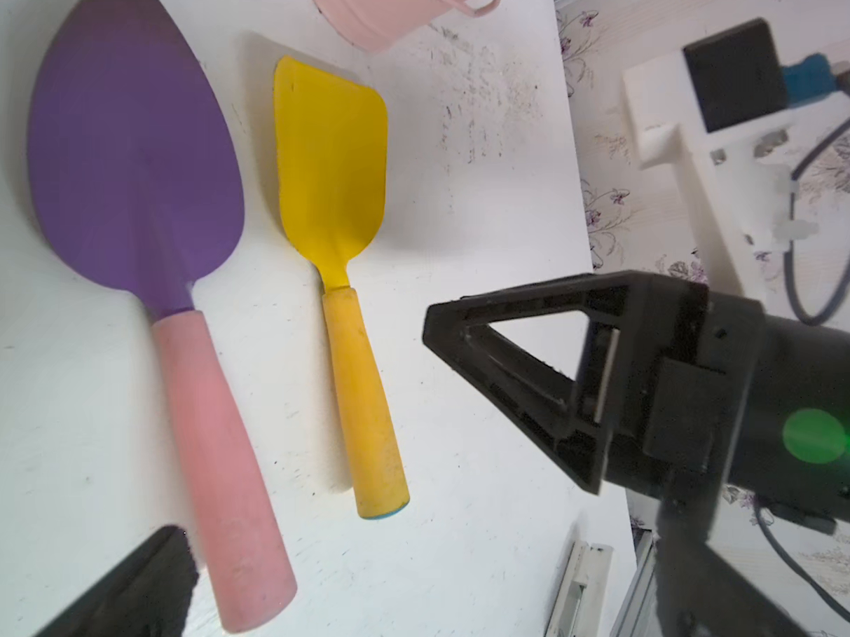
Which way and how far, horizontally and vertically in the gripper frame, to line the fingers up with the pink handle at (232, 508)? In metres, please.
It's 0.07 metres left and 0.05 metres down in the gripper's frame.
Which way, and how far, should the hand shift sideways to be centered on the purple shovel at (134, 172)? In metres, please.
Looks like 0.11 metres left.
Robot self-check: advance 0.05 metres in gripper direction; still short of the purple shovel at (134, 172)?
yes
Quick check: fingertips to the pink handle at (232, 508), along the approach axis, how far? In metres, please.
0.05 metres ahead.
